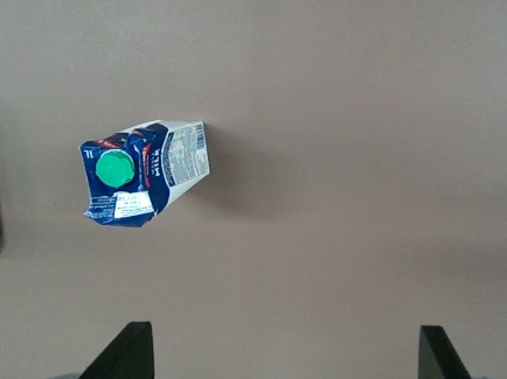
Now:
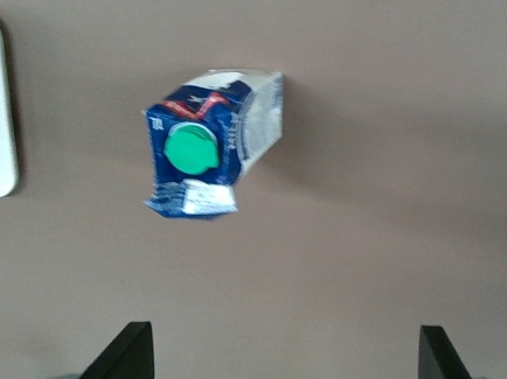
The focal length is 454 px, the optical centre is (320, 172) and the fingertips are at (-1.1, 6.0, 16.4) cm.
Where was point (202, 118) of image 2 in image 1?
[122, 146]
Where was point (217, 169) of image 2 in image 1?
[135, 180]
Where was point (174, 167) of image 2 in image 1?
[103, 183]
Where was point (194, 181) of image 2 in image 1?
[120, 193]
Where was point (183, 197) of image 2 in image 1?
[114, 207]
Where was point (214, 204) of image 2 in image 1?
[136, 208]
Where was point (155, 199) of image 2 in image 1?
[92, 209]
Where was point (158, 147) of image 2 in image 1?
[90, 170]
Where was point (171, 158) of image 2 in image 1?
[100, 176]
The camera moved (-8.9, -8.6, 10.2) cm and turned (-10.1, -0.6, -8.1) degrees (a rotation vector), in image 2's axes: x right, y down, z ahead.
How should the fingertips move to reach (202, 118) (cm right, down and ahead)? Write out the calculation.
Match in image 1: (122, 146)
Lens distortion: small
With the camera's turn undone = (122, 146) rotated by (10.1, 0.6, 8.1) degrees = (133, 36)
Parallax in y = 36 - 118 = -82 px
Pixels from centre = 36 - 172 = -136 px
Depth = (focal length × move down - pixels from centre × move ahead) / parallax = (454 × (-8.6) - (-136) × 10.2) / (-82) = (-3904.4 - (-1387.2)) / (-82) = -2517.2 / (-82) = 30.7 cm
Right of the camera = (x - centre x) × depth / focal length = (202 - 320) × 30.7 / 454 = -8.0 cm
Down from the camera = (y - centre y) × depth / focal length = (118 - 172) × 30.7 / 454 = -3.7 cm
Offset = (right, down, depth) - fingertips = (-8.0, -3.7, 30.7) - (-1.1, 6.0, 16.4) = (-6.9, -9.7, 14.3) cm
Is that point where the fingertips would close? no
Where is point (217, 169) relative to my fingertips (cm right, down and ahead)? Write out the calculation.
Match in image 1: (135, 180)
Lens distortion: small
With the camera's turn undone = (135, 180) rotated by (10.1, 0.6, 8.1) degrees = (144, 73)
Parallax in y = 73 - 169 = -96 px
Pixels from centre = 73 - 172 = -99 px
Depth = (focal length × move down - pixels from centre × move ahead) / parallax = (454 × (-8.6) - (-99) × 10.2) / (-96) = (-3904.4 - (-1009.8)) / (-96) = -2894.6 / (-96) = 30.2 cm
Right of the camera = (x - centre x) × depth / focal length = (217 - 320) × 30.2 / 454 = -6.9 cm
Down from the camera = (y - centre y) × depth / focal length = (169 - 172) × 30.2 / 454 = -0.2 cm
Offset = (right, down, depth) - fingertips = (-6.9, -0.2, 30.2) - (-1.1, 6.0, 16.4) = (-5.8, -6.2, 13.8) cm
Is that point where the fingertips would close? no
